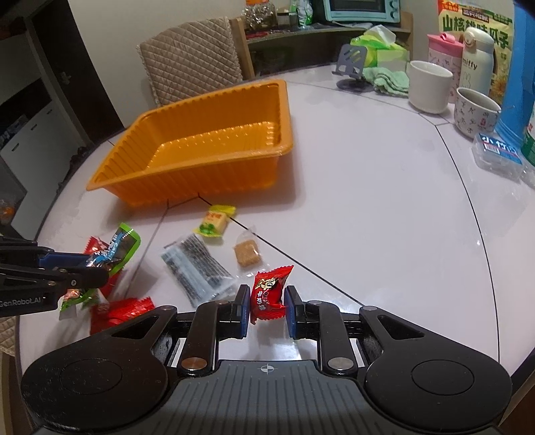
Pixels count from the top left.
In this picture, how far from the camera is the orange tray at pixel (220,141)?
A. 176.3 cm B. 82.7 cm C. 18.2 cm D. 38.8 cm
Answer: D.
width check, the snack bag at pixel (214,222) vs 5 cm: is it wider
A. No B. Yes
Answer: A.
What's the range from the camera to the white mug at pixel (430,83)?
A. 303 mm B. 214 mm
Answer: A.
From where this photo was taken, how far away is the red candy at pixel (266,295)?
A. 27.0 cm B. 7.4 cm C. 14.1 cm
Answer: C.
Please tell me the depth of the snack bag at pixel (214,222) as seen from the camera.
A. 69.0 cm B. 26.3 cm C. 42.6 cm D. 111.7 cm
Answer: B.
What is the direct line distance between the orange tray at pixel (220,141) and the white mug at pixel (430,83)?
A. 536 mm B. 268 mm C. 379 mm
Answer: C.
